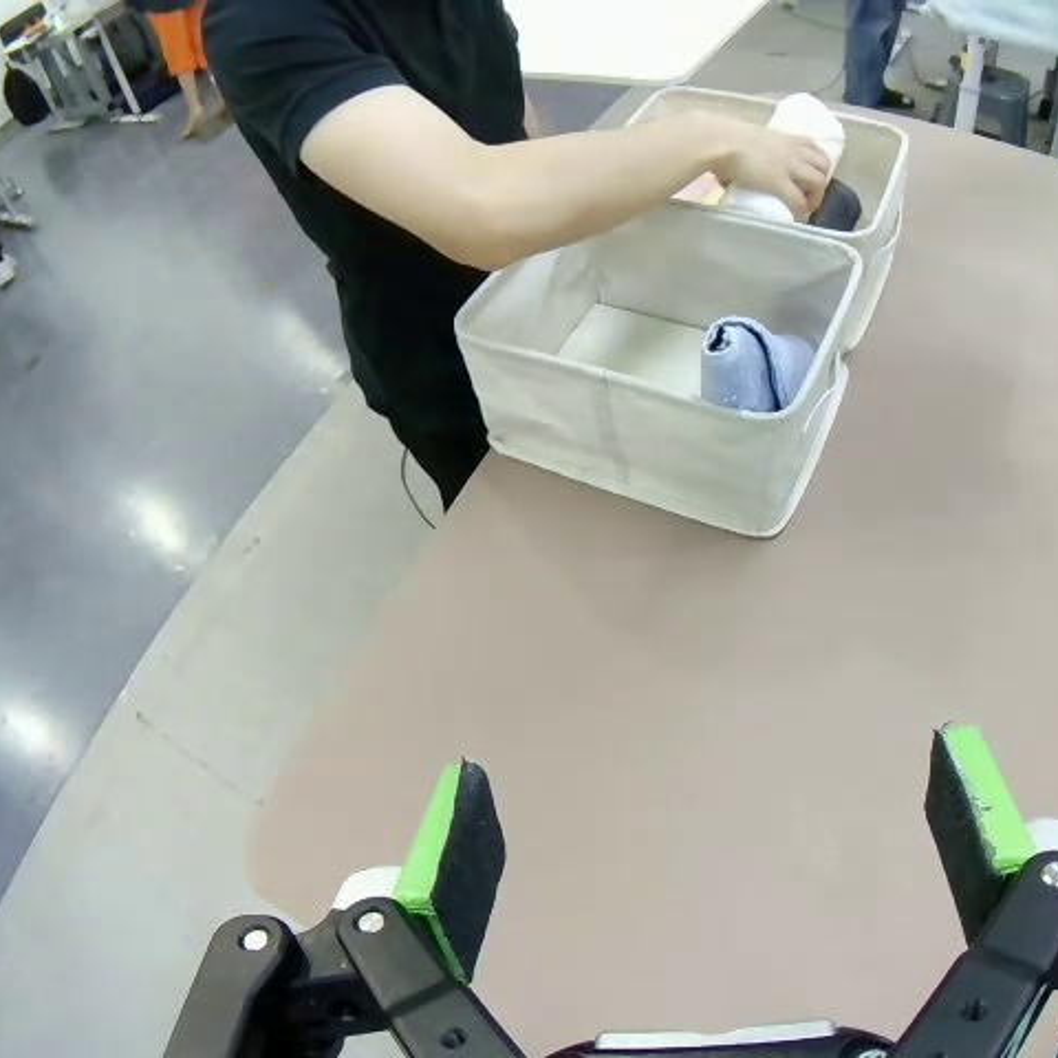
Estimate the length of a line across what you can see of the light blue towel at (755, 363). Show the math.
True span ≈ 5.7 cm
Endpoints: (744, 408), (764, 327)
Apparent span = sqrt((764 - 744)^2 + (408 - 327)^2) = 83 px
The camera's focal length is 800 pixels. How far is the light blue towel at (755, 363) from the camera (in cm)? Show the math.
Depth = focal length * true span / apparent span = 800 * 5.7 / 83 = 54.9 cm
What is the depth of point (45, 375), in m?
2.268
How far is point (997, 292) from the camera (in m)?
0.778
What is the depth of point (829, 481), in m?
0.659
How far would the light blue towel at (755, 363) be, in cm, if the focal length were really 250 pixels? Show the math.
Depth = focal length * true span / apparent span = 250 * 5.7 / 83 = 17.2 cm
